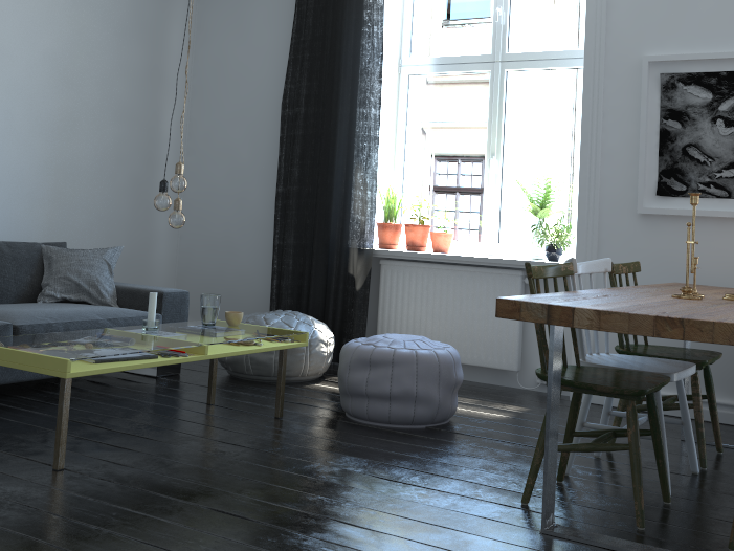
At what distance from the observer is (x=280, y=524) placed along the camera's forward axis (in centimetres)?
295

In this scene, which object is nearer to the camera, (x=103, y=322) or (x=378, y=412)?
(x=378, y=412)

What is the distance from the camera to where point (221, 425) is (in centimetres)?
425

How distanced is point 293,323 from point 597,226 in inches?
71.9

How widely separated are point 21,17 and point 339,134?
2.11 m

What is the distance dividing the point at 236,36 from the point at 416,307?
8.09 ft

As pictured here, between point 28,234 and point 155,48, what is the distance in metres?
1.65

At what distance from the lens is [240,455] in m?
3.76

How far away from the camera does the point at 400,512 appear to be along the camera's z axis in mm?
3132

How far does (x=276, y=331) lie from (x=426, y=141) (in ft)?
11.7

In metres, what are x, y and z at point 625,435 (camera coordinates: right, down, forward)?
(0.94, 0.57, 3.41)

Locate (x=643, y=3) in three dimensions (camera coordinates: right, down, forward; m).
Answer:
(1.58, -1.54, 5.05)

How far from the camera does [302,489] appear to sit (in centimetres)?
334

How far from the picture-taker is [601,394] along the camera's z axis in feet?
10.4

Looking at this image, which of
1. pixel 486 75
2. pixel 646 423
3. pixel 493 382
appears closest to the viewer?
pixel 646 423

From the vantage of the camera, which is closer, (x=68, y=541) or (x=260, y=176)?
(x=68, y=541)

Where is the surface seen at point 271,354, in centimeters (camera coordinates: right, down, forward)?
(-53, 43, 531)

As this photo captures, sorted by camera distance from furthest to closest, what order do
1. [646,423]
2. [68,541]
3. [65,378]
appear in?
[646,423] > [65,378] > [68,541]

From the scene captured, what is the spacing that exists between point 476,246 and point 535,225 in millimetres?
703

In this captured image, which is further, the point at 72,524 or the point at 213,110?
the point at 213,110

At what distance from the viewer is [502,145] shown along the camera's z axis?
6068mm

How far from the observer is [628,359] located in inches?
149

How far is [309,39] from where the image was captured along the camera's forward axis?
20.1 feet
